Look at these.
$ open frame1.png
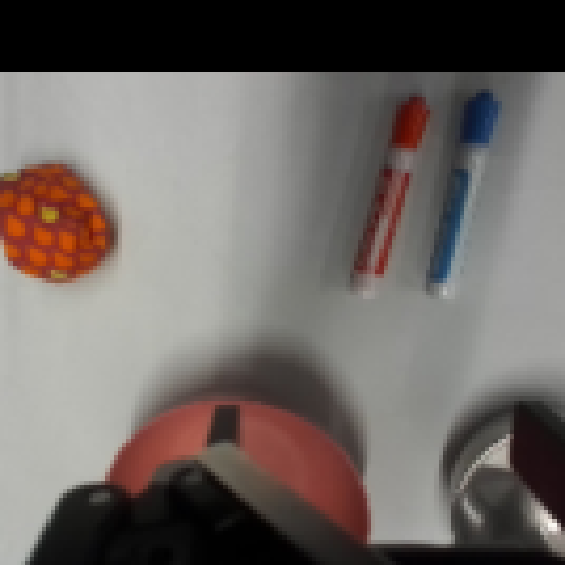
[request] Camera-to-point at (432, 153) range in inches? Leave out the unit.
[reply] 13.0
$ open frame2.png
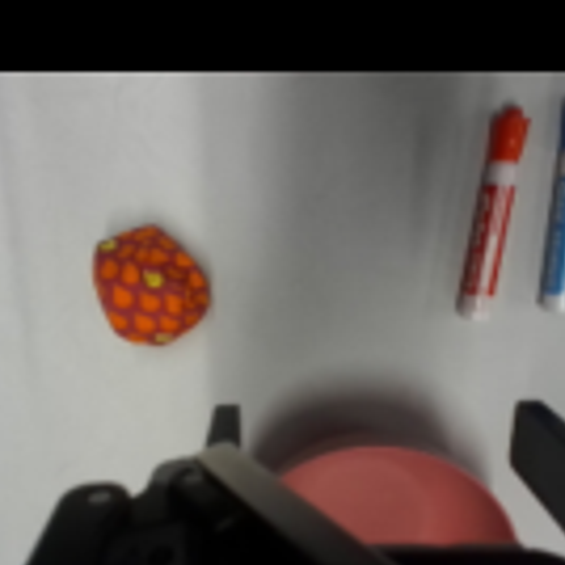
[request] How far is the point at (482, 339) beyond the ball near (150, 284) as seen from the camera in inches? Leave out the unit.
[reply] 1.9
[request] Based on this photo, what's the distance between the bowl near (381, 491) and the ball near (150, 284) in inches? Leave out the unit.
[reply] 8.3
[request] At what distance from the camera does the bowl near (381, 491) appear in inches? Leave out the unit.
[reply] 13.4
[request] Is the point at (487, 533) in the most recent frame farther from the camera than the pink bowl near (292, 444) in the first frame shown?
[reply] no
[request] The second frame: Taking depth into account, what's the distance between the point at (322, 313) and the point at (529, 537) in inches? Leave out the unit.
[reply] 8.7
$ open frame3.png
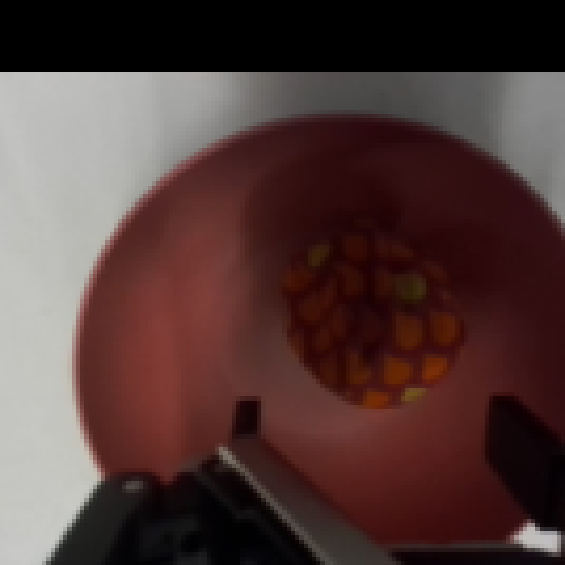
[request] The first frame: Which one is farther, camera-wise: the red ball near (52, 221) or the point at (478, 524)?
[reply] point at (478, 524)
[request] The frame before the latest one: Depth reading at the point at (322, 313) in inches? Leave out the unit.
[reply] 13.1
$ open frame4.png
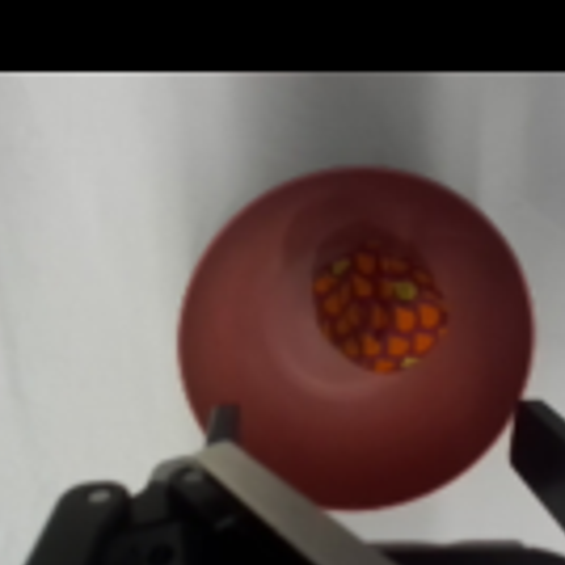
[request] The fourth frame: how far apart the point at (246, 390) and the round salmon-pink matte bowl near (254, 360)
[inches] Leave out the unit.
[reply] 0.7
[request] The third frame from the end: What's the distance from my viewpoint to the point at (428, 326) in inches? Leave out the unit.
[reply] 13.0
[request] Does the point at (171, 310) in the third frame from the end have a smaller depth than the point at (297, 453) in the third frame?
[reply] no
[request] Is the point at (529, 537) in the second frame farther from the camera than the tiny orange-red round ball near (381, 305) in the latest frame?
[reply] yes
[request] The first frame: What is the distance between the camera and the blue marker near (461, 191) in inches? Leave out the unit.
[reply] 12.7
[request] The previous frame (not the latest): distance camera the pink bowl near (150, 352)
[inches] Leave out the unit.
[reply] 7.9
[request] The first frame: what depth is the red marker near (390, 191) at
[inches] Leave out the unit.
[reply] 12.6
